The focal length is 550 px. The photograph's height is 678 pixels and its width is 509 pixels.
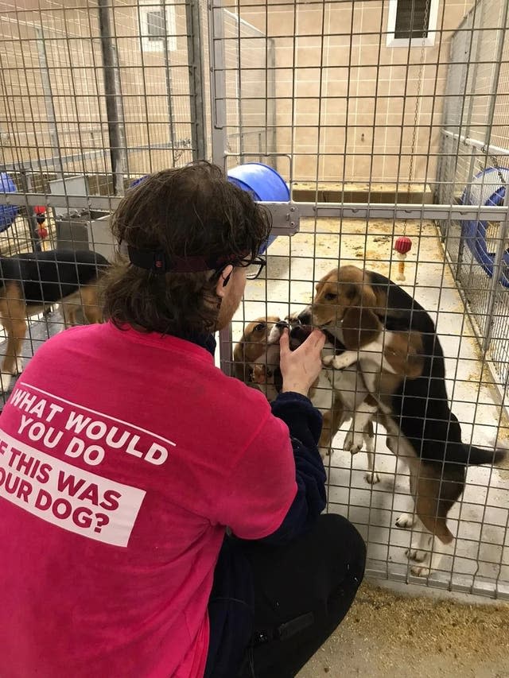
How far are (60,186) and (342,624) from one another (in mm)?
3104

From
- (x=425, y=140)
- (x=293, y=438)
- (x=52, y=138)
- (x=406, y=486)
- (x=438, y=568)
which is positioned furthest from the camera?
(x=425, y=140)

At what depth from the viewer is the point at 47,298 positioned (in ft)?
11.0

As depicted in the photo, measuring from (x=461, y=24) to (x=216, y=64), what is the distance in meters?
6.78

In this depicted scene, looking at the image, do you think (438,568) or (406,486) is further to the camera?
(406,486)

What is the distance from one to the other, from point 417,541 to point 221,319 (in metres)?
1.49

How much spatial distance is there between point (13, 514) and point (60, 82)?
683cm

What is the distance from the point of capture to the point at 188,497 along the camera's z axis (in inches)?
38.4

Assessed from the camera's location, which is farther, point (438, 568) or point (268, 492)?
point (438, 568)

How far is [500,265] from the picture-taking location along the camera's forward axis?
1562 millimetres

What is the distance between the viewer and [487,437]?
2.94m

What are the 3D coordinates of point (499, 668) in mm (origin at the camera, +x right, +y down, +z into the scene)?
(768, 1031, 1727)

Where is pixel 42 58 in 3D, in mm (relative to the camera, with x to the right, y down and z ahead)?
(-2178, -2885, 5668)

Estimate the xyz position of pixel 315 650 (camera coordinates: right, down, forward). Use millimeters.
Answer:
(156, 798, 1411)

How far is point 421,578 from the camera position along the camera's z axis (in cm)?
201

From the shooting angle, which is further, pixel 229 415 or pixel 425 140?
pixel 425 140

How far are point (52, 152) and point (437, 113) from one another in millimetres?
6012

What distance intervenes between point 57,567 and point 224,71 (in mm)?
1320

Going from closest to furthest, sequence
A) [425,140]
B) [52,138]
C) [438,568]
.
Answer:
[438,568] < [52,138] < [425,140]

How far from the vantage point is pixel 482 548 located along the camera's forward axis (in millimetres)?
2178

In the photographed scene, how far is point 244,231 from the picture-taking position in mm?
1131

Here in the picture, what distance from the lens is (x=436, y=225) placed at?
11.8 ft

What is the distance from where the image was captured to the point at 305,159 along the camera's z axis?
8930 millimetres
